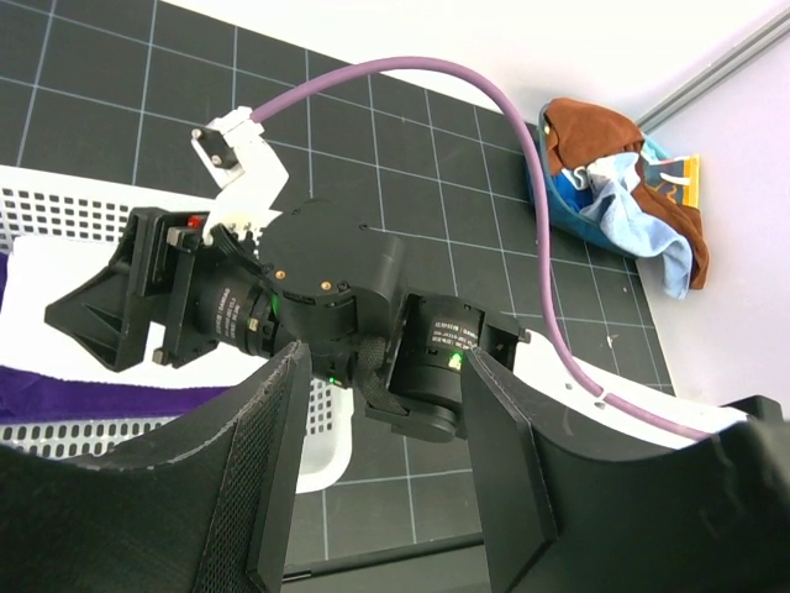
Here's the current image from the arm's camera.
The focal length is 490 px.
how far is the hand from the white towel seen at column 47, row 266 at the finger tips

412 mm

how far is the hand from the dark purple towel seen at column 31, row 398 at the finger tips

395 mm

